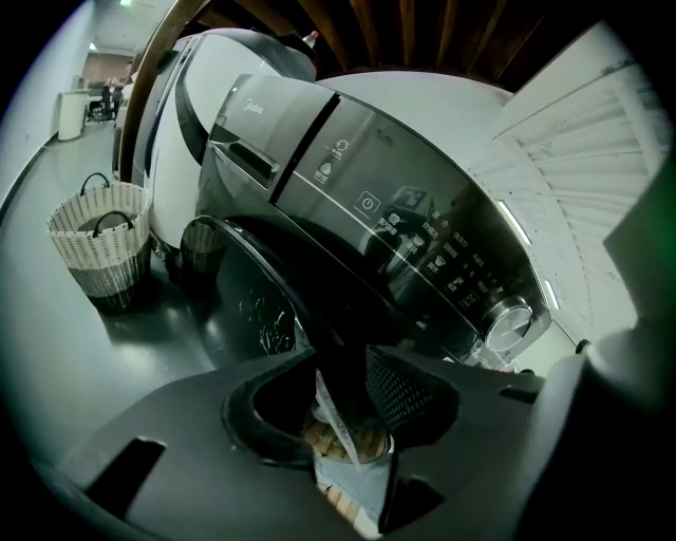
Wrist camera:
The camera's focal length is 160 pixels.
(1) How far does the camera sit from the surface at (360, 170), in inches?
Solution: 5 inches
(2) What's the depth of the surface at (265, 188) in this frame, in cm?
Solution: 16 centimetres
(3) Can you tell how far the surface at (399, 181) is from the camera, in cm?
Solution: 12 centimetres
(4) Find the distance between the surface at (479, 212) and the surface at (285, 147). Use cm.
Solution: 19 centimetres
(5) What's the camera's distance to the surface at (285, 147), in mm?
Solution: 131 millimetres
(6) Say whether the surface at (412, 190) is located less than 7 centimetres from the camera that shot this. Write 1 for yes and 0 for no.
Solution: 0
